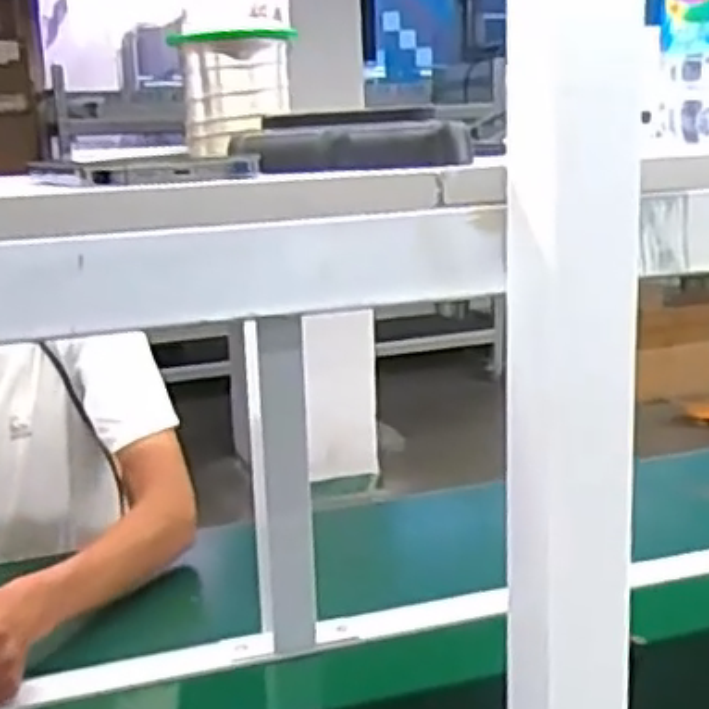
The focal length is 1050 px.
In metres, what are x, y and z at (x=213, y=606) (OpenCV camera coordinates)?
(-0.152, 0.272, 1.121)

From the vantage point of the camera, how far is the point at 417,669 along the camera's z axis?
3.038 feet

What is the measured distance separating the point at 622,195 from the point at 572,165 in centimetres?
2.5

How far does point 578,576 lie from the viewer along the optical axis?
454 mm

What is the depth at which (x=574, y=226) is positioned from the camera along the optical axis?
42.6cm

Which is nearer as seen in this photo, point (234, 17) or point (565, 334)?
point (565, 334)

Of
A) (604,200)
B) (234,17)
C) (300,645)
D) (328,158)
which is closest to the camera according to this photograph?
(604,200)

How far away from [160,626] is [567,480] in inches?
28.30

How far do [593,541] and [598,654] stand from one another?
0.176 ft

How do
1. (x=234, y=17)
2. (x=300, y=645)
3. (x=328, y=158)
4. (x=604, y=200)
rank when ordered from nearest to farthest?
(x=604, y=200), (x=328, y=158), (x=234, y=17), (x=300, y=645)

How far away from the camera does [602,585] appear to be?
45.9 cm

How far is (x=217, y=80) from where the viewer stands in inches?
20.99

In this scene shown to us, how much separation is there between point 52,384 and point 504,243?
2.415ft

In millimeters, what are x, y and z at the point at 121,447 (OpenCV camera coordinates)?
(-241, 96, 1071)

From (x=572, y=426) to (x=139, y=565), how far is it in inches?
26.13

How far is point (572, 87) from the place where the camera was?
42.0cm

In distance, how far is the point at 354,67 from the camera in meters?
2.787

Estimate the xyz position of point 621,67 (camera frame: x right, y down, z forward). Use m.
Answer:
(0.104, -0.112, 0.425)

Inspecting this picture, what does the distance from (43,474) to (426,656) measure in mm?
471

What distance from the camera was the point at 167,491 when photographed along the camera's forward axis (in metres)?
1.077

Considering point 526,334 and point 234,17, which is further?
point 234,17

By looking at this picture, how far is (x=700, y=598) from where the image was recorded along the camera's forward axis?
0.949 m

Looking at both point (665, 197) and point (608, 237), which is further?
point (665, 197)
